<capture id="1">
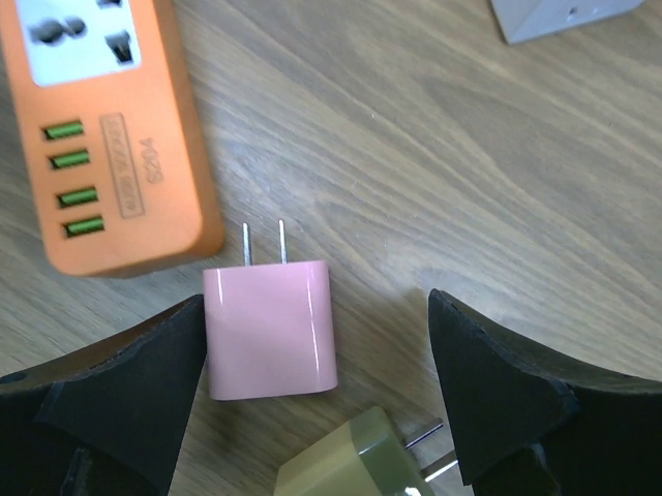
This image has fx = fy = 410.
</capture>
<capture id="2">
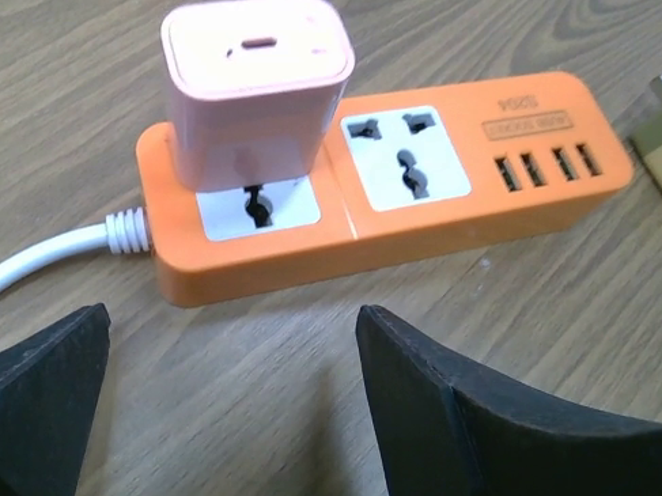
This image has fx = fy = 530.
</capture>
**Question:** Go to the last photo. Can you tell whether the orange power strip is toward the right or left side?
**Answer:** Right

